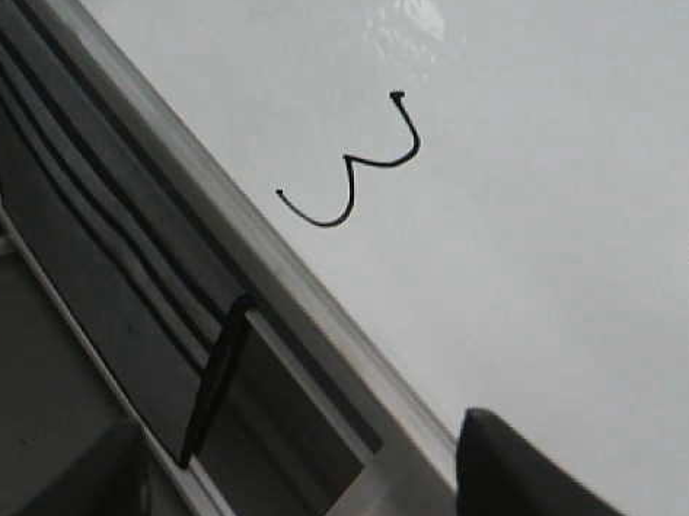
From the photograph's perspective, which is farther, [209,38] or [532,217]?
[209,38]

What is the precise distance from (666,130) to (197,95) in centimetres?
25.3

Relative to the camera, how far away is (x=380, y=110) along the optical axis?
36.9 cm

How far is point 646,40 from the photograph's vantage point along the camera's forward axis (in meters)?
0.314

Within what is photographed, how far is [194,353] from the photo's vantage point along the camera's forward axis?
0.565m

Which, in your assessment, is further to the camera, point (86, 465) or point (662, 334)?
point (662, 334)

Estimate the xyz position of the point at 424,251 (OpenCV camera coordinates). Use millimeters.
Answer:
(39, -3, 354)

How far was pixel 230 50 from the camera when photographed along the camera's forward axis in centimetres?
41.3

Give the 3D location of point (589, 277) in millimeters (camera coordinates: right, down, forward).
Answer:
(107, 9, 320)

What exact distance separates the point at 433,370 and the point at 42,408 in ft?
3.179

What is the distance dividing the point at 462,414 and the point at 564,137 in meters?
0.136

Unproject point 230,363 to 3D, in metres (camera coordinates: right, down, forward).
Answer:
(-0.089, 0.083, 0.552)

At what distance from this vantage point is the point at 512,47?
0.340 m

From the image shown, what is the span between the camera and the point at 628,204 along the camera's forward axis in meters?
0.314

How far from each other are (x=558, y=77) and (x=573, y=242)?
0.075m

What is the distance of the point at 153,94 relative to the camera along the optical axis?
0.438m

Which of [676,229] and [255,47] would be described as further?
[255,47]

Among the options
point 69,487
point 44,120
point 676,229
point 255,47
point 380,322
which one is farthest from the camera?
point 44,120

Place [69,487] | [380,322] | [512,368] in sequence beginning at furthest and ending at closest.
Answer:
[380,322], [512,368], [69,487]

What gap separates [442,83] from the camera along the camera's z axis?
35.5 centimetres

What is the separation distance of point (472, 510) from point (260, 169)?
0.313 meters

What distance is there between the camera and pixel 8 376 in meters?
1.150

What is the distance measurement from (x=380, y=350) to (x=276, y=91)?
0.155 metres
